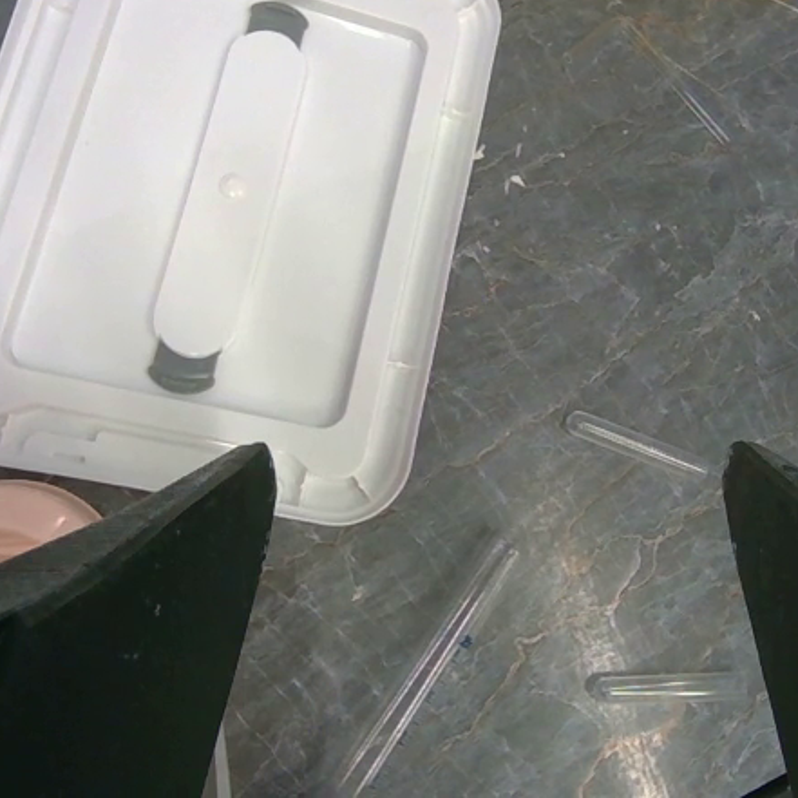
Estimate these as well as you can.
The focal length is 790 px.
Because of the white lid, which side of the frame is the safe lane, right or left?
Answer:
Right.
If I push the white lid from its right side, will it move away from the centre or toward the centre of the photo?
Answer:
Away from the centre.
